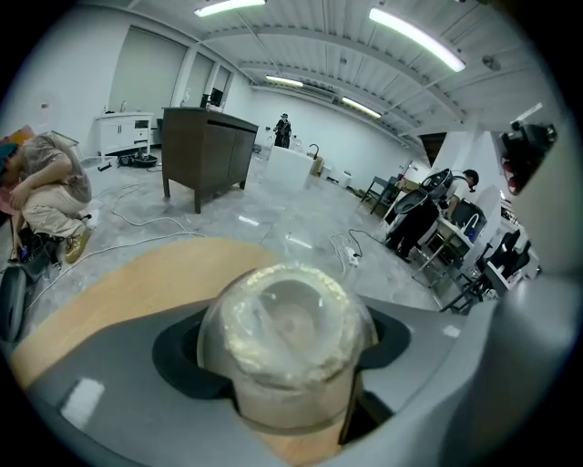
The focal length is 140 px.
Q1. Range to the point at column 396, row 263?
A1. 1.51 m.

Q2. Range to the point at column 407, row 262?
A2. 1.64 m.

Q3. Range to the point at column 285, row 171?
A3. 2.23 m.

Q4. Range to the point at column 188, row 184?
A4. 0.87 m.

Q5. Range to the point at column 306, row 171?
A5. 2.16 m.

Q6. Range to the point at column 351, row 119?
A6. 3.95 m.

